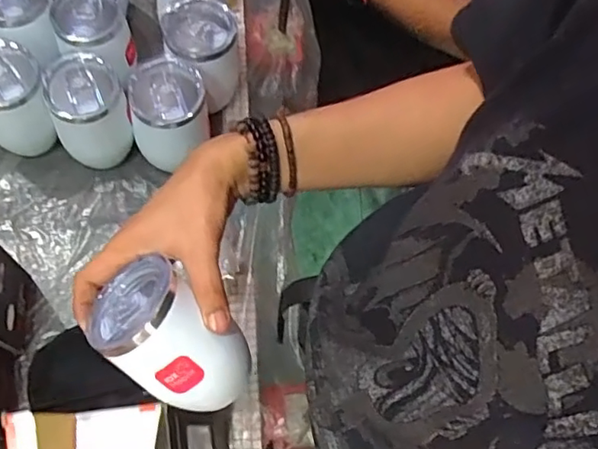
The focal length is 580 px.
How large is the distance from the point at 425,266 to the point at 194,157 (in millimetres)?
192

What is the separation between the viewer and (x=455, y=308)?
299 millimetres

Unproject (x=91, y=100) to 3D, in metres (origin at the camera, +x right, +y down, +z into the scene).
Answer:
(-0.218, -0.129, 0.606)

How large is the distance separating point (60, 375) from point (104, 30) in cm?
37.3

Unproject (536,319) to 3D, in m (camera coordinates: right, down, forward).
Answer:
(0.095, 0.039, 0.242)

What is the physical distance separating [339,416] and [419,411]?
0.382 ft

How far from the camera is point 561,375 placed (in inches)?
8.48

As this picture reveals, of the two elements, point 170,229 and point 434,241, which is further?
point 170,229

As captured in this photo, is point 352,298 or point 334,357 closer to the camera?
point 334,357

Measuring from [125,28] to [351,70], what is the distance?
456 millimetres

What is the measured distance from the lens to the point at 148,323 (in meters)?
0.38

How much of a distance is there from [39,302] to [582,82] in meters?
0.56

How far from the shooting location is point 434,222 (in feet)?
1.08

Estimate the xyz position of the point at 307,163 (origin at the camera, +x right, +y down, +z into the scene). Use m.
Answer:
(0.005, -0.046, 0.457)

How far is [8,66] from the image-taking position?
2.006 feet

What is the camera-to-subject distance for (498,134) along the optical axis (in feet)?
0.93

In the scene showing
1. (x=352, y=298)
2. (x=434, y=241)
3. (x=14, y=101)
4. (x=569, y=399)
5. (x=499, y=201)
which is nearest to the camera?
(x=569, y=399)

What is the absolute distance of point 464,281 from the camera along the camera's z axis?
296 mm

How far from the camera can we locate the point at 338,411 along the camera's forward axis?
0.37 metres

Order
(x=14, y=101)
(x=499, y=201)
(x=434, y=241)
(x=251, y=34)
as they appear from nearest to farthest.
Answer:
(x=499, y=201) < (x=434, y=241) < (x=14, y=101) < (x=251, y=34)

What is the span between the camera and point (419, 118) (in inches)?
18.17

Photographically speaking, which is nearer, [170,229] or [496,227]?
[496,227]

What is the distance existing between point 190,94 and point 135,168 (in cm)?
11.9
